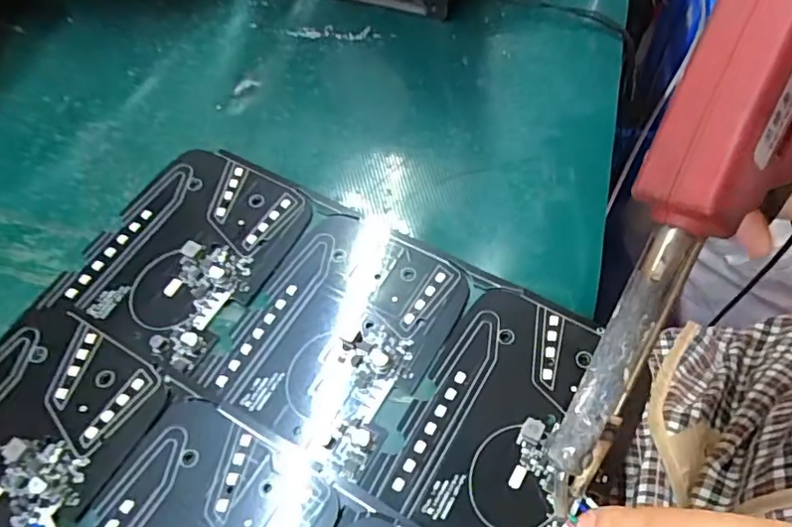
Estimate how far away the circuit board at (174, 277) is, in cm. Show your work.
Edge pixels: (250, 164), (118, 339)
True size ~ 9.4 cm
Apparent size = sqrt((250 - 118)**2 + (339 - 164)**2) = 219 px
Focal length ~ 560 px
Depth = focal length * true size / apparent size = 560 * 9.4 / 219 = 24.0 cm
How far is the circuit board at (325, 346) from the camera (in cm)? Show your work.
Edge pixels: (399, 235), (282, 437)
True size ~ 9.4 cm
Apparent size = sqrt((399 - 282)**2 + (437 - 235)**2) = 233 px
Depth = focal length * true size / apparent size = 560 * 9.4 / 233 = 22.6 cm
